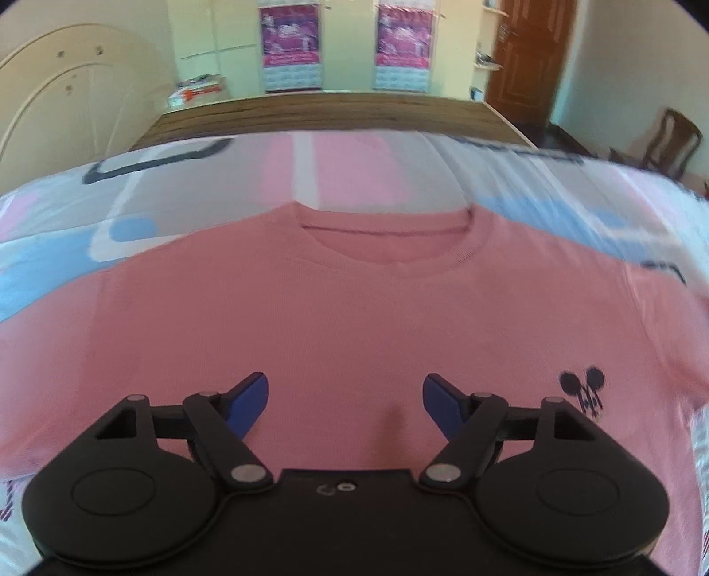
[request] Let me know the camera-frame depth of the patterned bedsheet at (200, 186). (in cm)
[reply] Close to 31 cm.
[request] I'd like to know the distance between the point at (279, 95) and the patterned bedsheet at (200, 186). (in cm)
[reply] About 165 cm.
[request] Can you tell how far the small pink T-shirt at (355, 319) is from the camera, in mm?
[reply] The small pink T-shirt at (355, 319) sits about 201 mm away.
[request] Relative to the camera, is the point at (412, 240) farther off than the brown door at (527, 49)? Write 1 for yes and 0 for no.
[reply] 0
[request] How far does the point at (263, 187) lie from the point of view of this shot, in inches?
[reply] I'd estimate 12 in.
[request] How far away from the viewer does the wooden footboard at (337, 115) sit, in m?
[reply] 1.33 m or so.
